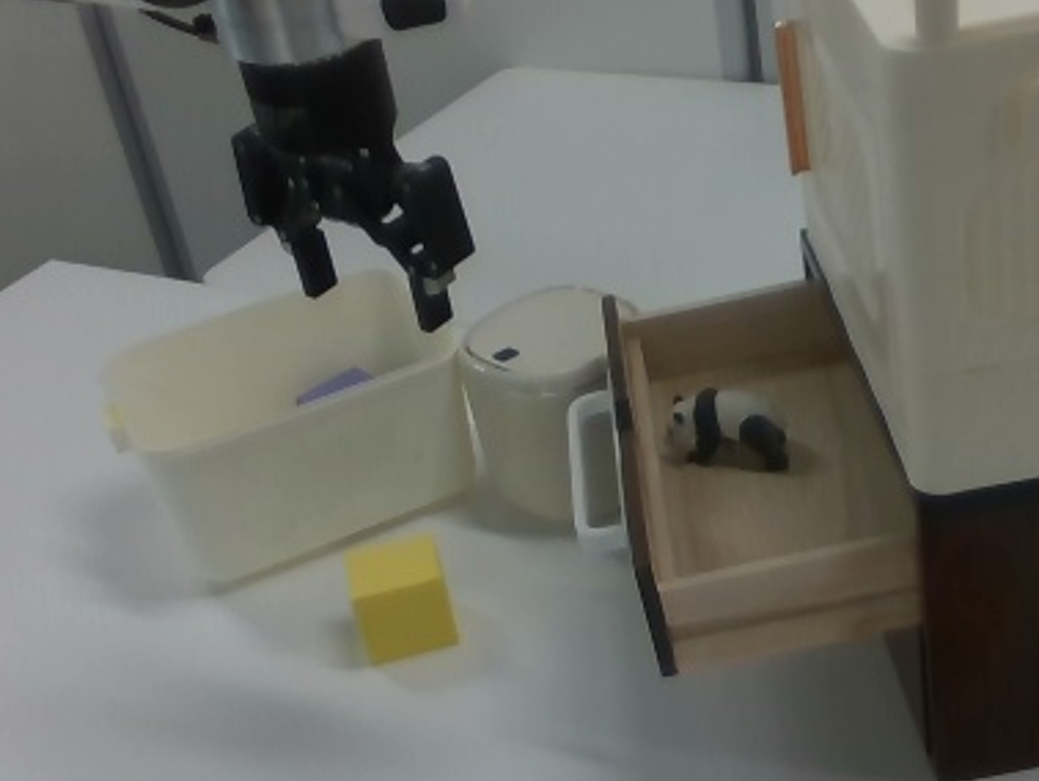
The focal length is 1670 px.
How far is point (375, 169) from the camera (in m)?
0.890
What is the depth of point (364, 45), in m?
0.879
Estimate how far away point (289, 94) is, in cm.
85.7
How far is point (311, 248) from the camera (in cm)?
97.9
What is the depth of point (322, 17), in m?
0.830
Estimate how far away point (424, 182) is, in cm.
88.0
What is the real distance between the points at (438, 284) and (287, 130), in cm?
11.8
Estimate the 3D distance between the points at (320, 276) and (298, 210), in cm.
6.2
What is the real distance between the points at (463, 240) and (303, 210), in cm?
9.9
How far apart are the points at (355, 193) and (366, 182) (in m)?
0.011
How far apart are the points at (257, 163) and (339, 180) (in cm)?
7.0
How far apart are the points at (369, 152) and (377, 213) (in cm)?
3.9
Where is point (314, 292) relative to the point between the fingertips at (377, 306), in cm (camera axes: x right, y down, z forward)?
-4.0, -0.9, 1.5
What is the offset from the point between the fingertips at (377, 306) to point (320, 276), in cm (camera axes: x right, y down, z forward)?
-3.7, -1.9, 1.5
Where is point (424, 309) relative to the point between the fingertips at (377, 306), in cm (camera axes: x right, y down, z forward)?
3.4, 0.5, -4.0
